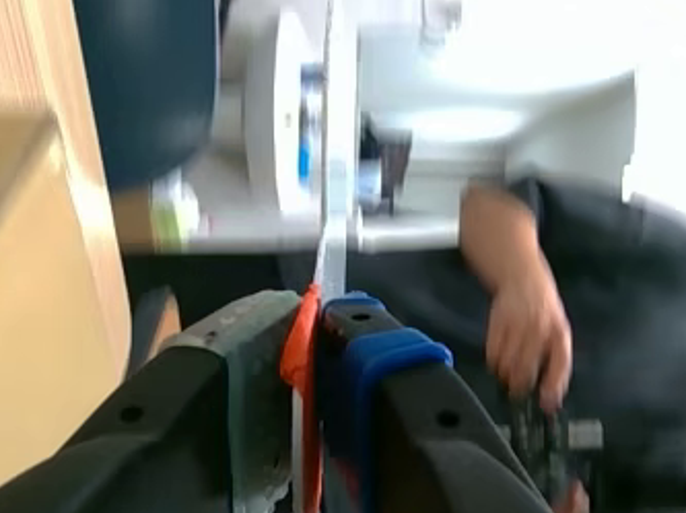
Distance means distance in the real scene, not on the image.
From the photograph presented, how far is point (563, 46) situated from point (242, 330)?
9.022ft

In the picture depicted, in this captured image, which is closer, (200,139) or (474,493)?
(474,493)

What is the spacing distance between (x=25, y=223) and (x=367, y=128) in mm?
3082

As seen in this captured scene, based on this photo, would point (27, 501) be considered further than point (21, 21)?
No

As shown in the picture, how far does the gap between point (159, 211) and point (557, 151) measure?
1.77 meters

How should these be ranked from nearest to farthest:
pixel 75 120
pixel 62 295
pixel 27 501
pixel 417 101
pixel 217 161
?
pixel 27 501 → pixel 62 295 → pixel 75 120 → pixel 217 161 → pixel 417 101

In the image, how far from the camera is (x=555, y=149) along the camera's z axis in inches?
128.51

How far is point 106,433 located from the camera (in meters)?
0.09

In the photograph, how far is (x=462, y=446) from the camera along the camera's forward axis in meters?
0.08

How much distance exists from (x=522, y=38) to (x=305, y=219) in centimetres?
93.8

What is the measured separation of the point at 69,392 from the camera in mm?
223

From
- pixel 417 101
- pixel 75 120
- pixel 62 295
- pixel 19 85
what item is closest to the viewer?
pixel 62 295

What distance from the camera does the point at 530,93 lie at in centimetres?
302.6

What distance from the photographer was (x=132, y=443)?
82mm

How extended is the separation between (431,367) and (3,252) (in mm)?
117

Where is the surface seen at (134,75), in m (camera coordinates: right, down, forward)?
(-0.144, -0.126, 0.578)

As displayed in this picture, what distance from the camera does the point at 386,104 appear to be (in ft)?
10.62

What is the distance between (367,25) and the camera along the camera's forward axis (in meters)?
2.71

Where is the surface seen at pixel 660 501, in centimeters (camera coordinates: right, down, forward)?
(40.6, 31.3, 99.0)

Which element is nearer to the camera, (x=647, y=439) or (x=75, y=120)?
(x=75, y=120)

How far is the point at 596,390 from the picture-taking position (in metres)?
1.07

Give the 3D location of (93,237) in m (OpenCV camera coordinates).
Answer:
(-0.170, -0.012, 0.563)

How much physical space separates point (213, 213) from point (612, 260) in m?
1.76
